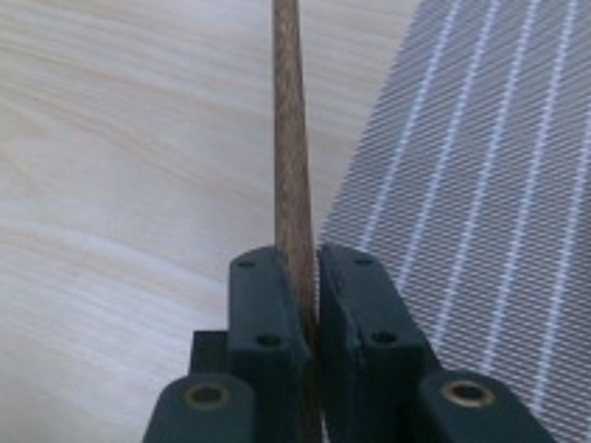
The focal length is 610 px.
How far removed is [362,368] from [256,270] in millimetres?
27

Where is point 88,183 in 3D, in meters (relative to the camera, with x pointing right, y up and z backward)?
(-0.064, 0.012, -0.184)

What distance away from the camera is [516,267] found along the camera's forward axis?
16.5 centimetres

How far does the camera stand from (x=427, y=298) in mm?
159

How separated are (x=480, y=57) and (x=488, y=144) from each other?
0.125 feet

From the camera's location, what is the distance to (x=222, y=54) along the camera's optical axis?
216mm

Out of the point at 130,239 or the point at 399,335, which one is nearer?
the point at 399,335

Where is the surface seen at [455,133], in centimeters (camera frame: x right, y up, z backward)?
(4.8, 2.7, -19.2)

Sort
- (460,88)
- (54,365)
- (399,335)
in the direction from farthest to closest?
1. (460,88)
2. (54,365)
3. (399,335)

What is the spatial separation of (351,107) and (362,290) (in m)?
0.120

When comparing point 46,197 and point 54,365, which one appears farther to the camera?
point 46,197

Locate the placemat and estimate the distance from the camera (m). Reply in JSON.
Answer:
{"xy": [522, 206], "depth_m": 0.176}

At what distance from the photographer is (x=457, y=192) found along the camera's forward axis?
0.586 ft

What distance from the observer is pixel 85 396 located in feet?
0.480

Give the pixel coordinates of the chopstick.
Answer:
(287,93)

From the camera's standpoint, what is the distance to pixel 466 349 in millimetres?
152

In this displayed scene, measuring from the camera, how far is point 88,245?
0.172 metres

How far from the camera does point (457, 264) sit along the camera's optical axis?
165 millimetres
